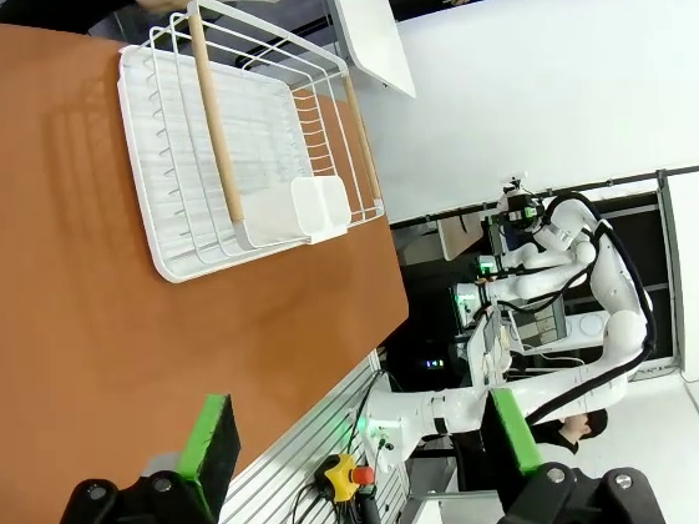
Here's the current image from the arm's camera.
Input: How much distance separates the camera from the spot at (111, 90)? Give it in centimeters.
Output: Roughly 47.2 centimeters.
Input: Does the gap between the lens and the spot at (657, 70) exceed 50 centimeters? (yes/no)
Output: Yes
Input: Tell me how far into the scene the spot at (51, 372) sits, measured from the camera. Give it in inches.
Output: 13.9 inches from the camera.
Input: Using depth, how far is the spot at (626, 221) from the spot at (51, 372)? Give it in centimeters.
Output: Estimated: 482.8 centimeters.
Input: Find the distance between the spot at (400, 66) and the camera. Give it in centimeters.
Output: 147.4 centimeters, roughly.
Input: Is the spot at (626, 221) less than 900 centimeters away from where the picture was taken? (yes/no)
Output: Yes
